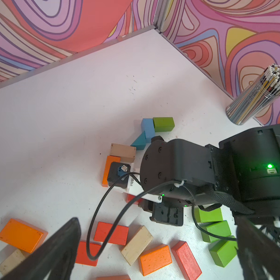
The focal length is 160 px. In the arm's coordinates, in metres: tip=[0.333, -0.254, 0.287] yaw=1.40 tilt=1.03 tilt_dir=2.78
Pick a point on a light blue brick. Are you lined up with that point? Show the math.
Light blue brick: at (147, 126)
Going straight down, the gripper lands at: (117, 232)
Offset right in the image: about 0.050 m
Offset up in the image: about 0.230 m
Image right, in the arm's axes = (cos(yaw), sin(yaw)) = (cos(1.40), sin(1.40)) = (0.170, 0.985)
Image up, in the arm's axes = (-sin(yaw), cos(yaw)) = (-0.985, 0.170)
Move = offset right * image right + offset up * image up = 0.050 * (0.170, 0.985) + 0.230 * (-0.985, 0.170) = (-0.218, 0.088) m
New position = tip + move = (0.333, -0.254) + (-0.218, 0.088) = (0.115, -0.166) m
Length of the move = sqrt((-0.218)^2 + 0.088^2) = 0.235 m
Lined up (within 0.02 m)? 0.235 >= 0.02, so no
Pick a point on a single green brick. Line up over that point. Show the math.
Single green brick: at (163, 123)
Going straight down, the gripper lands at: (117, 232)
Offset right in the image: about 0.095 m
Offset up in the image: about 0.246 m
Image right, in the arm's axes = (cos(yaw), sin(yaw)) = (cos(1.40), sin(1.40)) = (0.170, 0.985)
Image up, in the arm's axes = (-sin(yaw), cos(yaw)) = (-0.985, 0.170)
Move = offset right * image right + offset up * image up = 0.095 * (0.170, 0.985) + 0.246 * (-0.985, 0.170) = (-0.226, 0.135) m
New position = tip + move = (0.333, -0.254) + (-0.226, 0.135) = (0.107, -0.119) m
Length of the move = sqrt((-0.226)^2 + 0.135^2) = 0.263 m
Lined up before the move (within 0.02 m)? 0.263 >= 0.02, so no
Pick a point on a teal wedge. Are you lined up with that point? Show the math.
Teal wedge: at (139, 142)
Going straight down, the gripper lands at: (117, 232)
Offset right in the image: about 0.031 m
Offset up in the image: about 0.185 m
Image right, in the arm's axes = (cos(yaw), sin(yaw)) = (cos(1.40), sin(1.40)) = (0.170, 0.985)
Image up, in the arm's axes = (-sin(yaw), cos(yaw)) = (-0.985, 0.170)
Move = offset right * image right + offset up * image up = 0.031 * (0.170, 0.985) + 0.185 * (-0.985, 0.170) = (-0.177, 0.062) m
New position = tip + move = (0.333, -0.254) + (-0.177, 0.062) = (0.156, -0.192) m
Length of the move = sqrt((-0.177)^2 + 0.062^2) = 0.188 m
Lined up (within 0.02 m)? 0.188 >= 0.02, so no
